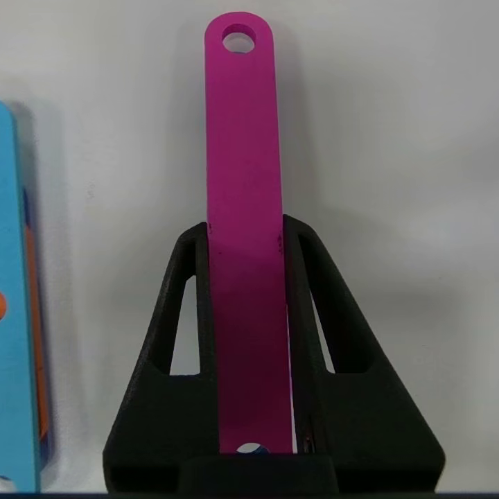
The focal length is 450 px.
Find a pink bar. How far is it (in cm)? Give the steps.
Pixel: (244, 174)
Opposite edges: (207, 235), (283, 231)
Size in the image = sqrt((283 - 207)^2 + (235 - 231)^2) = 76 px
True size ≈ 2.0 cm
Distance = focal length * true size / size in the image = 450 * 2.0 / 76 = 11.8 cm
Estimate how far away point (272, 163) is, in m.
0.12
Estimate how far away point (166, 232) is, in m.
0.13
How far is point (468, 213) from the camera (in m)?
0.13
